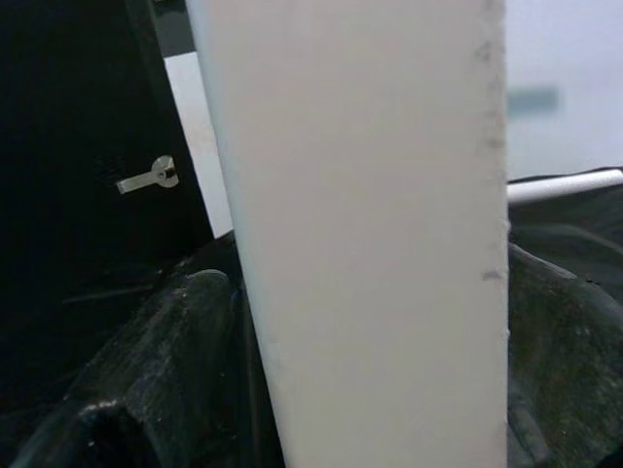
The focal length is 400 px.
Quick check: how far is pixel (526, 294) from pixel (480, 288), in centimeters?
2.2 centimetres
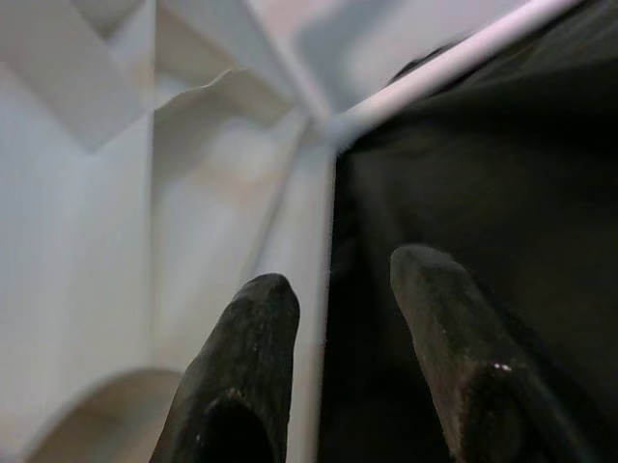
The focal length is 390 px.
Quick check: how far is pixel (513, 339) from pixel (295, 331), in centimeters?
5.0 centimetres
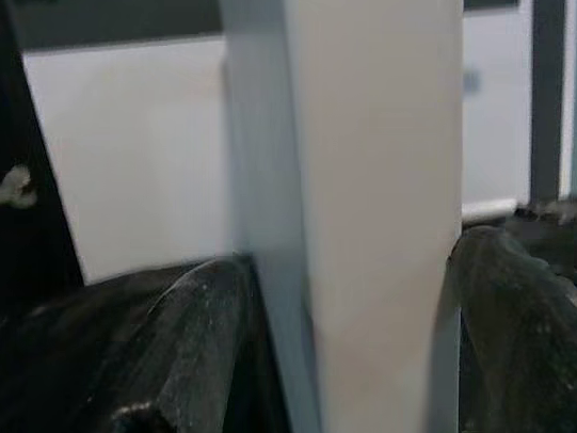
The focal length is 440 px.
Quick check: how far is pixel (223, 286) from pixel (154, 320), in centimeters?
1.7 centimetres
